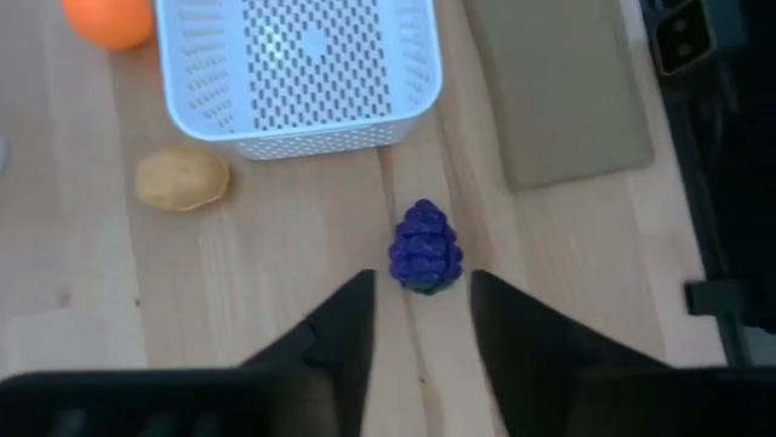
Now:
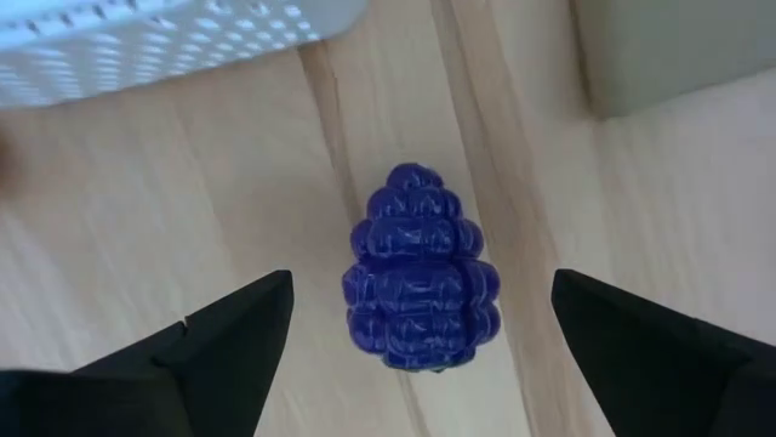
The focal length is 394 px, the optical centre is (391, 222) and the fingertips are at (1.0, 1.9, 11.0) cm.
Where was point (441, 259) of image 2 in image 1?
[437, 235]
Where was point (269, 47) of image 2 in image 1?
[367, 145]
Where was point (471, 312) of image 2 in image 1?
[448, 259]
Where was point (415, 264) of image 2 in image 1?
[425, 236]
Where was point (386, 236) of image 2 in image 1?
[413, 224]
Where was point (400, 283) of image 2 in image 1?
[418, 242]
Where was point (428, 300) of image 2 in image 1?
[430, 250]
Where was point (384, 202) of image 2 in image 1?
[413, 213]
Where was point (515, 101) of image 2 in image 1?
[475, 181]
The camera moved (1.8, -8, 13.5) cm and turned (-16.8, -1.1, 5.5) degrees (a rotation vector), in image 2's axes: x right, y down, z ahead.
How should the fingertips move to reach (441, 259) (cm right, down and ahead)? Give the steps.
Match in image 1: (437, 235)
Lens distortion: small
With the camera's turn undone = (437, 235) rotated by (16.8, 1.1, -5.5) degrees = (442, 112)
Parallax in y = 112 - 259 = -147 px
Pixels from centre = 112 - 222 = -110 px
Depth = (focal length * move down - pixels from centre * move ahead) / parallax = (394 * (-8) - (-110) * 13.5) / (-147) = (-3152 - (-1485)) / (-147) = -1667 / (-147) = 11.3 cm
Right of the camera = (x - centre x) * depth / focal length = (441 - 391) * 11.3 / 394 = 1.4 cm
Down from the camera = (y - centre y) * depth / focal length = (259 - 222) * 11.3 / 394 = 1.1 cm
Offset = (right, down, depth) - fingertips = (1.4, 1.1, 11.3) - (1.0, 1.9, 11.0) = (0.4, -0.8, 0.3) cm
Between the fingers? maybe
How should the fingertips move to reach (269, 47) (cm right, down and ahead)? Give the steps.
Match in image 1: (367, 145)
Lens distortion: small
With the camera's turn undone = (367, 145) rotated by (16.8, 1.1, -5.5) degrees = (358, 17)
Parallax in x = 358 - 269 = 89 px
Pixels from centre = 358 - 391 = -33 px
Depth = (focal length * move right - pixels from centre * move ahead) / parallax = (394 * 1.8 - (-33) * 13.5) / 89 = (709.2 - (-445.5)) / 89 = 1154.7 / 89 = 13.0 cm
Right of the camera = (x - centre x) * depth / focal length = (269 - 391) * 13.0 / 394 = -4.0 cm
Down from the camera = (y - centre y) * depth / focal length = (47 - 222) * 13.0 / 394 = -5.8 cm
Offset = (right, down, depth) - fingertips = (-4.0, -5.8, 13.0) - (1.0, 1.9, 11.0) = (-5.0, -7.7, 2.0) cm
Between the fingers? no
